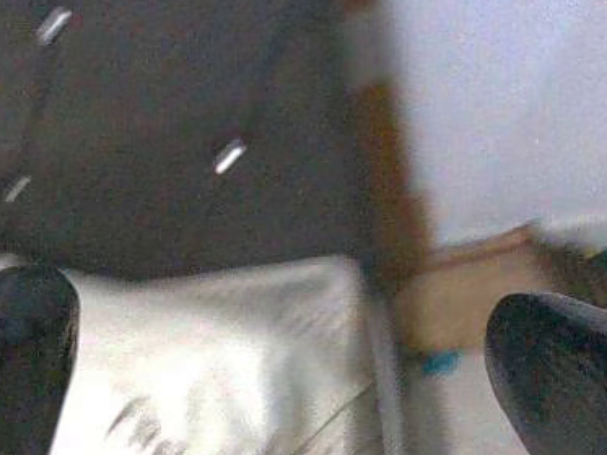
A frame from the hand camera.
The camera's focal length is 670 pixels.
The pale pillow at (126,413) is at a depth of 0.46m.
Seen from the camera, the spot at (5,355) lies at a depth of 0.07m.
For the spot at (103,454) versus the spot at (69,93), closer to the camera is the spot at (103,454).
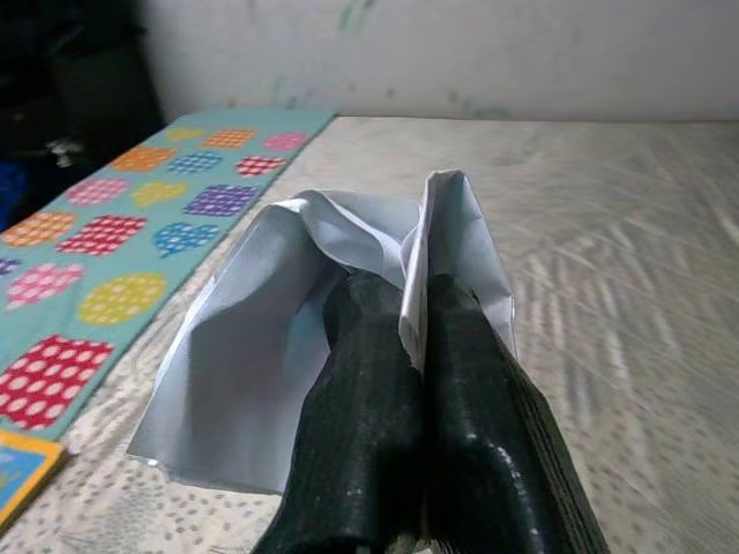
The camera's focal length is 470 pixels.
The spot at (331,284) is at a depth of 0.11m.
Seen from the camera, the crumpled white paper at (325,300) lies at a depth of 0.11m.
For the spot at (692,152) versus the spot at (62,392), closer to the camera is the spot at (62,392).
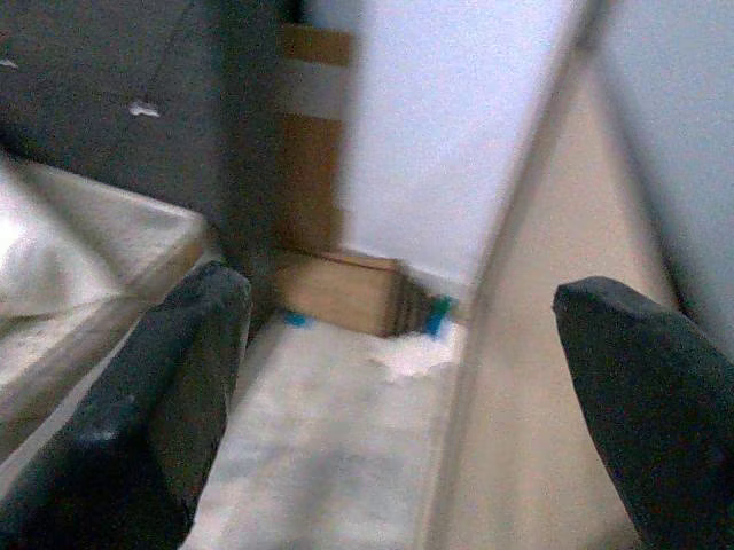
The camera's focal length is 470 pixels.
The white crumpled scrap at (413,355) is at a depth of 1.15m.
Seen from the camera, the spot at (598,292) lies at a depth of 0.09m.
For the spot at (241,319) versus the spot at (264,497), closer to the camera is the spot at (241,319).
